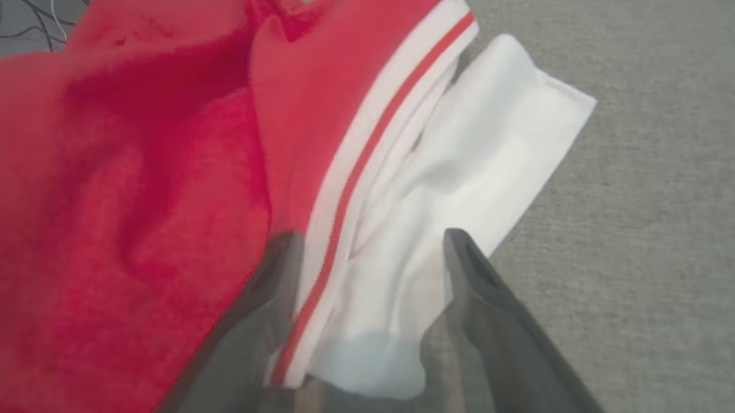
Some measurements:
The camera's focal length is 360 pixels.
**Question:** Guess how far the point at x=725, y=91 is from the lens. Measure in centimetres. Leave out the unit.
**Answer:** 11.4

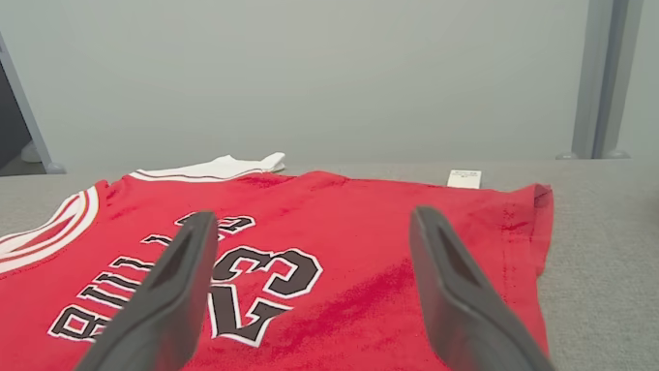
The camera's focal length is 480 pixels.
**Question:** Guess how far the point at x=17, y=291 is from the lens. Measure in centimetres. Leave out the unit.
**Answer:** 33.0

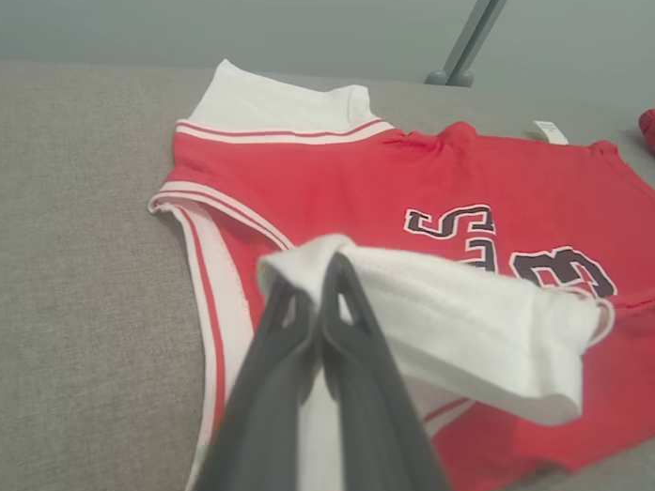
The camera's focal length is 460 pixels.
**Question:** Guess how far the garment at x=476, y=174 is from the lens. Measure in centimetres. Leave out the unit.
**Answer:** 33.0

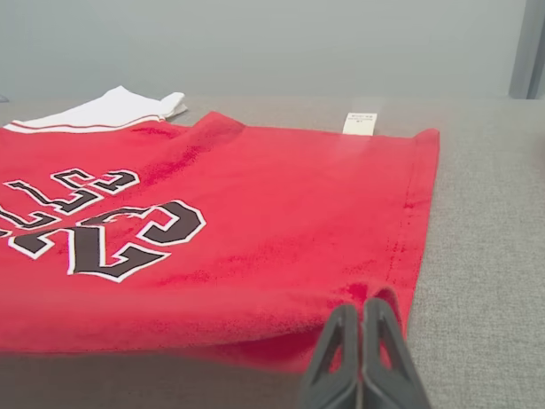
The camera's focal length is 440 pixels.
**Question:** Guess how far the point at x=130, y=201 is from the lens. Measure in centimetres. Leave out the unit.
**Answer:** 33.0

